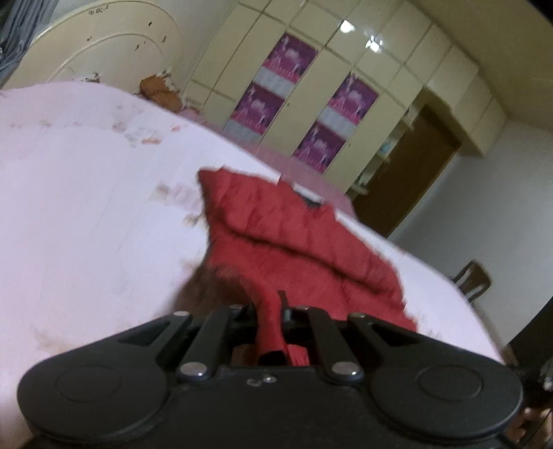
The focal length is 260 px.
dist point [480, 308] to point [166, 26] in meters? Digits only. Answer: 3.29
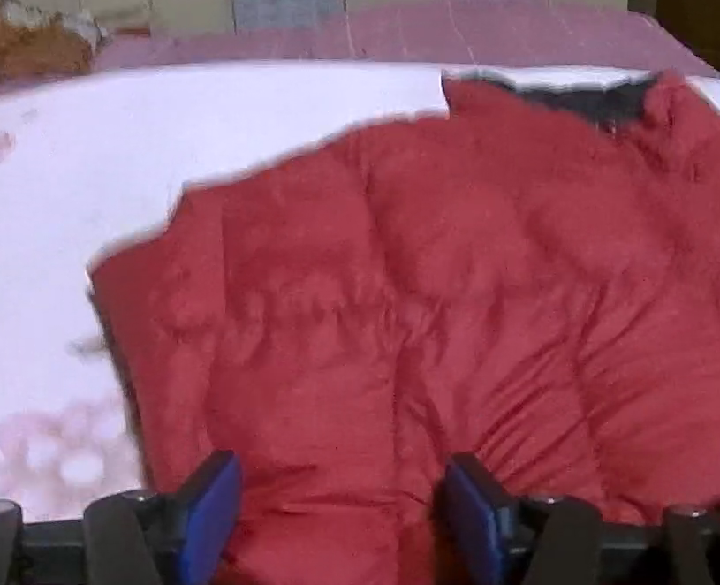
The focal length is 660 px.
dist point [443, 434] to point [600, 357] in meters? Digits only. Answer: 0.05
